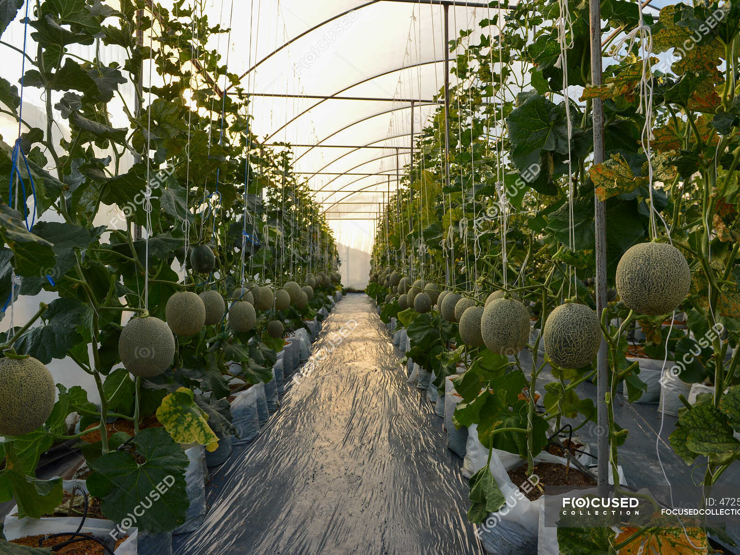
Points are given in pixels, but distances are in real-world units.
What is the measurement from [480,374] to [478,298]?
505mm

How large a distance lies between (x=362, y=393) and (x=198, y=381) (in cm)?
235

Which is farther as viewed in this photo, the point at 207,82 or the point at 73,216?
the point at 207,82

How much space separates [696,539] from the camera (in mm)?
1319

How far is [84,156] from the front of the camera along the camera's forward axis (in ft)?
6.82

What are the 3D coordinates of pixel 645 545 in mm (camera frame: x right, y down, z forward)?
(802, 780, 1339)

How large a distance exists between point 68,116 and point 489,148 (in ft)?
11.4

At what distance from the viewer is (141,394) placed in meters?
2.64

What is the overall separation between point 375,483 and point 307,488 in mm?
452

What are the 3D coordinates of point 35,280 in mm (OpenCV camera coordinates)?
(-1177, 11, 1625)

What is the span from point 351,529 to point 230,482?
998 millimetres

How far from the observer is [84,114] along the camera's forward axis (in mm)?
2330

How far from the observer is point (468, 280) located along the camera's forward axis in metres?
3.93

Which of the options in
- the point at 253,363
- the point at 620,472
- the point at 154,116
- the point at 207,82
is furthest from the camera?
the point at 253,363

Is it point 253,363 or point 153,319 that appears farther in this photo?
point 253,363

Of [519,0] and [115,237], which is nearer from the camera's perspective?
[115,237]

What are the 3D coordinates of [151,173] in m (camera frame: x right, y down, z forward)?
(-1.09, -0.52, 2.30)

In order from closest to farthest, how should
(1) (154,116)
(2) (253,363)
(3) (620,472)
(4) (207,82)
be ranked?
(3) (620,472) → (1) (154,116) → (4) (207,82) → (2) (253,363)

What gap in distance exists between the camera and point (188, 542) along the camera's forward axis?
2469mm

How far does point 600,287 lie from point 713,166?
48cm

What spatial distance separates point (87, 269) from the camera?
2.23 m

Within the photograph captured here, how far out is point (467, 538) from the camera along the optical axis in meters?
2.48

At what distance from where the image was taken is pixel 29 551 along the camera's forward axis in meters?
1.08
